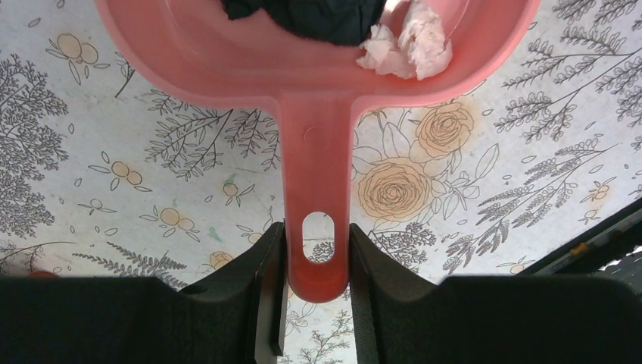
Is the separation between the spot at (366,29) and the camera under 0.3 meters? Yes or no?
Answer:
yes
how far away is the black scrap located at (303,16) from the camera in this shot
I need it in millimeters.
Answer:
120 millimeters
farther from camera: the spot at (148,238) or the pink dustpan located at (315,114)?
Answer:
the spot at (148,238)
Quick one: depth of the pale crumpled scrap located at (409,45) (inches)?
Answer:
4.5 inches
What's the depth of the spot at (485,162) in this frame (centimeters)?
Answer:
16.5 centimeters
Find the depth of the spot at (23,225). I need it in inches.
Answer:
7.6 inches
